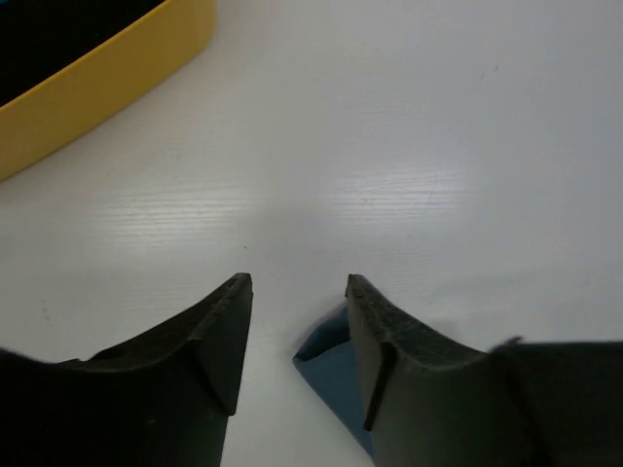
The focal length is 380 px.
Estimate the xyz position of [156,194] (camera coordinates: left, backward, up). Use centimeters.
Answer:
(14.0, -33.7, 4.0)

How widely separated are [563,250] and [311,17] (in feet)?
1.137

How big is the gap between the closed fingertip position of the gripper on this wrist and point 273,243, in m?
0.208

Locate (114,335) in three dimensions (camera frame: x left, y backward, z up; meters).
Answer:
(0.179, -0.338, -0.086)

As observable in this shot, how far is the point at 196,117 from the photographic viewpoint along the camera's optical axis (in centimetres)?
33.8

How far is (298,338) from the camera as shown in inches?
14.31

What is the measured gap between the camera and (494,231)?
1.266 feet

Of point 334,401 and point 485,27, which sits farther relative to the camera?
point 485,27

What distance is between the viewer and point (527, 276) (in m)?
0.396

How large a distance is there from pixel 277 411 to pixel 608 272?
0.381 m

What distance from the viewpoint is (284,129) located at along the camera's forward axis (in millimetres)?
350

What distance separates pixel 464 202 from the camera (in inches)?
14.92

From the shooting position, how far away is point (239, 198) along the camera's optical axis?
34.7 centimetres

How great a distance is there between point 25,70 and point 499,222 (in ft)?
1.401

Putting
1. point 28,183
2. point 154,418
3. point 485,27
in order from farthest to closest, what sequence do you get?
1. point 485,27
2. point 28,183
3. point 154,418

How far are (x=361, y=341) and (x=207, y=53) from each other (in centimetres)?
31.3

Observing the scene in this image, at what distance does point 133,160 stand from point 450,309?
0.333 metres

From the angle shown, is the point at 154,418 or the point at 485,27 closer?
the point at 154,418

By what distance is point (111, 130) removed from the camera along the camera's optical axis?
0.328 meters

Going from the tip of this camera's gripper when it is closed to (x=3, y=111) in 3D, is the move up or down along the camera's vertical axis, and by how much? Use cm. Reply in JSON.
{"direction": "up", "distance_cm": 8.9}

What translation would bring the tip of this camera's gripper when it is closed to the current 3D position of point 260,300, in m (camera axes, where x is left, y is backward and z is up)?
(0.044, -0.206, -0.041)

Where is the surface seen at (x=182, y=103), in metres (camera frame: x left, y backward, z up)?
(0.117, -0.336, 0.120)

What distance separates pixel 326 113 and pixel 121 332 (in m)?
0.273

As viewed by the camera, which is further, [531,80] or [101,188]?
[531,80]

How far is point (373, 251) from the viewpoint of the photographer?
0.369m

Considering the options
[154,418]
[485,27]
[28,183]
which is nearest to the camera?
[154,418]

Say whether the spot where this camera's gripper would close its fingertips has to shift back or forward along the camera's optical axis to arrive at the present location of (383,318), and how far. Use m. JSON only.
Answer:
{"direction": "back", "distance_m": 0.054}
